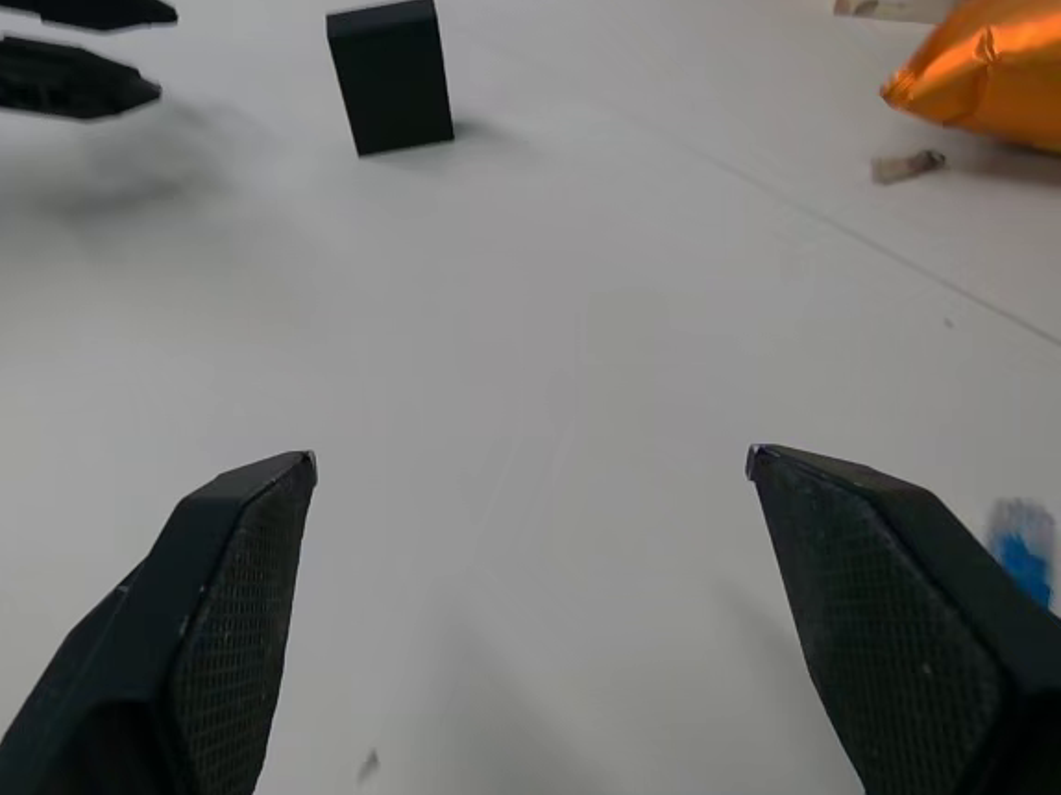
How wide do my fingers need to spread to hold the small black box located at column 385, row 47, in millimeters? About 43 mm
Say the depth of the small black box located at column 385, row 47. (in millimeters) About 296 mm
